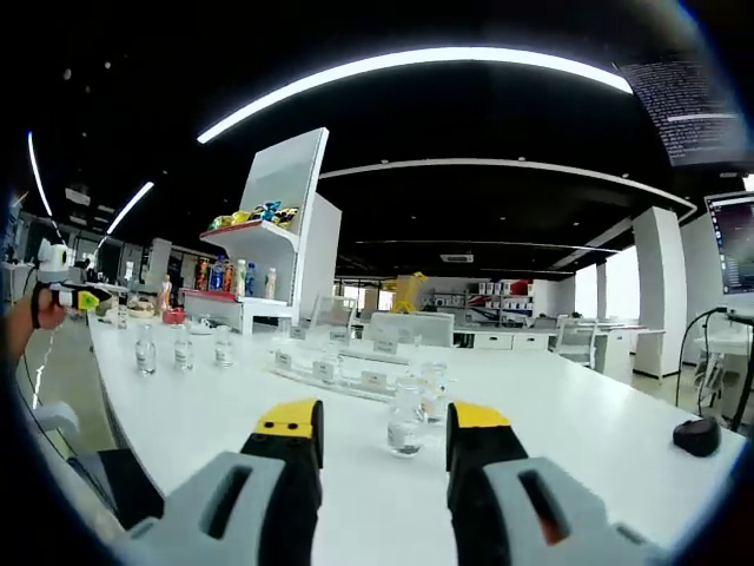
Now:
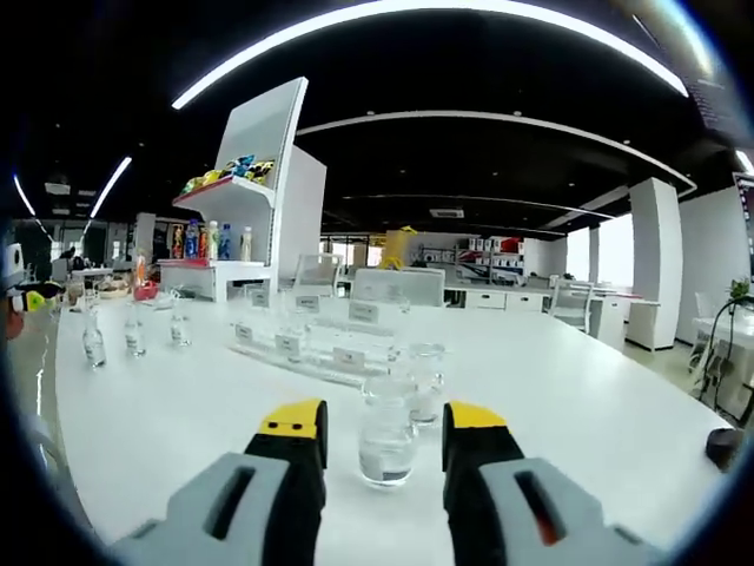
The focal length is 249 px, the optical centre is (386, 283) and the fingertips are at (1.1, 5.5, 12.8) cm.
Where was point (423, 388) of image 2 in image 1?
[431, 395]
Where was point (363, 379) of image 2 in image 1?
[387, 396]
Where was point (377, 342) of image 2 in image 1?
[396, 368]
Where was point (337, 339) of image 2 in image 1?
[364, 365]
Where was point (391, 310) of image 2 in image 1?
[407, 344]
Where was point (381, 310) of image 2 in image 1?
[398, 345]
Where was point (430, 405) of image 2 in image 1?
[435, 409]
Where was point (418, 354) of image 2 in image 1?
[427, 369]
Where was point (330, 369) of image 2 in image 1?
[359, 389]
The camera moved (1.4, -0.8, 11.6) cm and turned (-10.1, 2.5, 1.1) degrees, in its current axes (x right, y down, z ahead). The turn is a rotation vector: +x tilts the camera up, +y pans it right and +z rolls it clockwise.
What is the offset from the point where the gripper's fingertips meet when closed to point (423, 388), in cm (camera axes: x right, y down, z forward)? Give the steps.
Same point in image 1: (431, 395)
Lens distortion: too large to triangulate
Depth ≈ 23.8 cm
Right of the camera ≈ 3.9 cm
Down from the camera ≈ 10.8 cm
From the fingertips = (right, down, depth) - fingertips = (3.9, 10.8, 23.8) - (1.1, 5.5, 12.8) = (2.8, 5.3, 11.0) cm
Between the fingers? no
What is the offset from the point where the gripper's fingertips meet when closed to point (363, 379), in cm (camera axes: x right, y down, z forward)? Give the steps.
Same point in image 1: (387, 396)
Lens distortion: too large to triangulate
Depth ≈ 33.7 cm
Right of the camera ≈ -3.2 cm
Down from the camera ≈ 13.6 cm
From the fingertips = (right, down, depth) - fingertips = (-3.2, 13.6, 33.7) - (1.1, 5.5, 12.8) = (-4.3, 8.1, 20.9) cm
Between the fingers? no
